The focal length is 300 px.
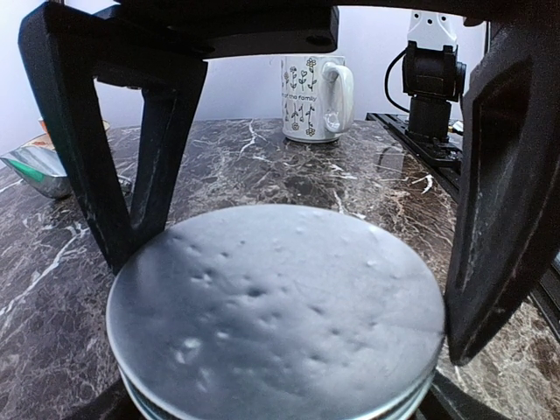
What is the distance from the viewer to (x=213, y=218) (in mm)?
94

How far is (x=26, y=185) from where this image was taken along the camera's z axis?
320 millimetres

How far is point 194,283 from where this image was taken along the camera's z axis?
6.8 centimetres

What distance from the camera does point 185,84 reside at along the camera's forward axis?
0.096 metres

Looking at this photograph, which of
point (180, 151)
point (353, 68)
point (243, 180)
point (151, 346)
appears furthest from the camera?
point (353, 68)

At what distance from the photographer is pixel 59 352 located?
0.384ft

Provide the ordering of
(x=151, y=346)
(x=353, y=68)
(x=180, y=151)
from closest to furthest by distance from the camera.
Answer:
(x=151, y=346)
(x=180, y=151)
(x=353, y=68)

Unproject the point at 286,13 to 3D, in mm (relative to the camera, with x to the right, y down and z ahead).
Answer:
(4, -56, 72)

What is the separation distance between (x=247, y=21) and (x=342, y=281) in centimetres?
7.6

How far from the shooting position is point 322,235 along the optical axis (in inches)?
3.28

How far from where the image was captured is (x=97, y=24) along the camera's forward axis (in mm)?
56

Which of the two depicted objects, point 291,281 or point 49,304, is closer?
point 291,281

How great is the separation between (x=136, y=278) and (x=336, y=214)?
0.061 m

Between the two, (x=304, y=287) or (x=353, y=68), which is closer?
(x=304, y=287)

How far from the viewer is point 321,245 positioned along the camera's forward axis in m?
0.080

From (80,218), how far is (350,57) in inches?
22.29

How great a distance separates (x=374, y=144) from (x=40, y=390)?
432 millimetres

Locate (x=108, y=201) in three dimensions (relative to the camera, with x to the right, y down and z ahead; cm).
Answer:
(-4.3, -0.2, 7.0)

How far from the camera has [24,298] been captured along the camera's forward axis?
14.6 centimetres

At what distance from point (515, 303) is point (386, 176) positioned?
278 mm

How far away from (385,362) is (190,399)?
0.115ft

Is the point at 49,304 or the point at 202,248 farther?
the point at 49,304

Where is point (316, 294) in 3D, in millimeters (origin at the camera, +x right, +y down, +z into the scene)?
(9, 18, 64)
